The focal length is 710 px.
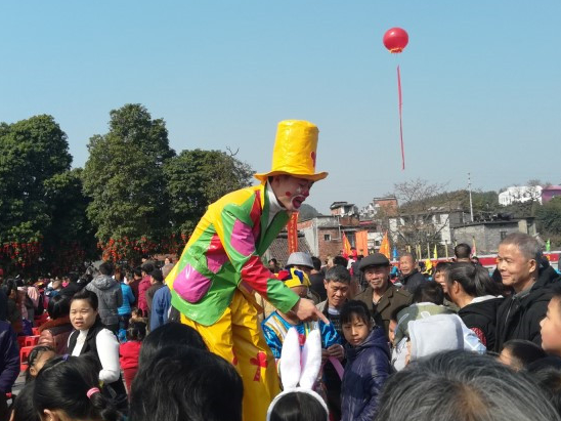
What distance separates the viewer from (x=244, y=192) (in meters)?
4.27

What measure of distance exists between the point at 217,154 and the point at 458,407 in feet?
114

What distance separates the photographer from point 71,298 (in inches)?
235

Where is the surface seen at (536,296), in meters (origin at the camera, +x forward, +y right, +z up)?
(4.27, 1.58, -0.53)

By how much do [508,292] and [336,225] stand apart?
152 ft

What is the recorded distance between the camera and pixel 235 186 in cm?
3376

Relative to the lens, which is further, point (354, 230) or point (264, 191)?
point (354, 230)

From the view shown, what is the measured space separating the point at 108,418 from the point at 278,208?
1774 millimetres

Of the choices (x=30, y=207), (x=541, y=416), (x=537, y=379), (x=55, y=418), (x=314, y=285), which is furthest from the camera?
(x=30, y=207)

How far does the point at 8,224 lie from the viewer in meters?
33.3

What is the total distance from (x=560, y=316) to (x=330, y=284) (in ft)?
10.7

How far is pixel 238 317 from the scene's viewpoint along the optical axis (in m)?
4.31

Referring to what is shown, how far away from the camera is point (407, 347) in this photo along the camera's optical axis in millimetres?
3591

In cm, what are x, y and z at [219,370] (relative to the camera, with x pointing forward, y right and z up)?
(219, -19, -49)

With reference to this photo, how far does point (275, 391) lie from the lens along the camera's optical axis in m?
4.31

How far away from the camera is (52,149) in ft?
122

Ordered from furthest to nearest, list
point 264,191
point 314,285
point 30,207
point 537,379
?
1. point 30,207
2. point 314,285
3. point 264,191
4. point 537,379

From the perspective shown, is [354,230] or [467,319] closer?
[467,319]

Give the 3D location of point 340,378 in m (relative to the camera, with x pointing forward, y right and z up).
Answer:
(4.72, 0.40, -1.12)

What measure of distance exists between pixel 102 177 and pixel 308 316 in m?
30.9

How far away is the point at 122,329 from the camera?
37.2 feet

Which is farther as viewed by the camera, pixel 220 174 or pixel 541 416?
pixel 220 174

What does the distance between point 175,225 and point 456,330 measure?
105ft
